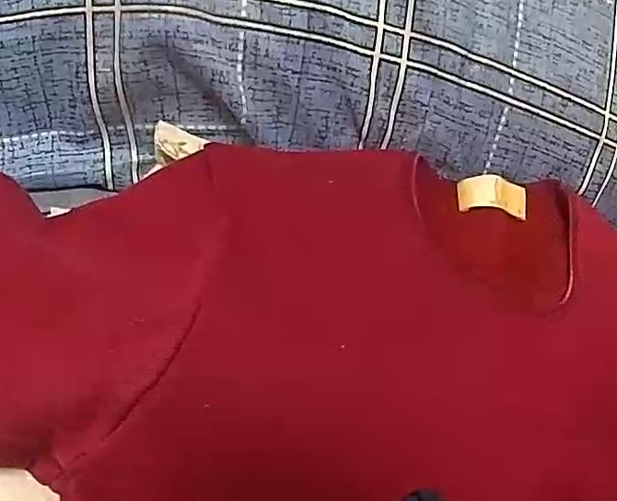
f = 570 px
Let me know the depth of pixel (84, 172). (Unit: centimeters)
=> 28.5 cm.
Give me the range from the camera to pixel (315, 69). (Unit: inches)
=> 11.0 in.
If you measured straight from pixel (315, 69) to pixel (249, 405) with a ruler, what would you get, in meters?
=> 0.177 m.
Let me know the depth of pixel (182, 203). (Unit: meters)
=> 0.242 m.
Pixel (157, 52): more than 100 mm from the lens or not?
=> Yes.
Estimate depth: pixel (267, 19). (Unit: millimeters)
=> 264 mm.
